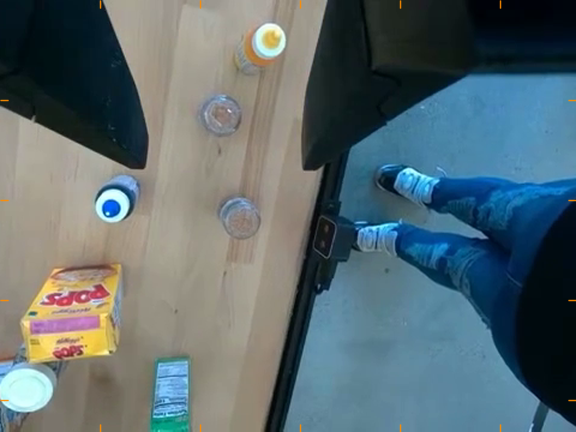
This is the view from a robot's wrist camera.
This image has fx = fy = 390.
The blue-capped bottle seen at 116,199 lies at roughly 0.325 meters from the camera.
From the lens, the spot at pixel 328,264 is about 0.458 meters away.
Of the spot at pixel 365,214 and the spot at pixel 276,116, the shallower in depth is the spot at pixel 276,116.
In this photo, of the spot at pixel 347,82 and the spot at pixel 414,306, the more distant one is the spot at pixel 414,306.
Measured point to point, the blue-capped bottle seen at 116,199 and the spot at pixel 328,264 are 0.245 meters apart.
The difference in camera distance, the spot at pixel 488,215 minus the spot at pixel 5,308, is 0.513 meters.
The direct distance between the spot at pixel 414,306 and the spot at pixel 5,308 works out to 1.488 meters.
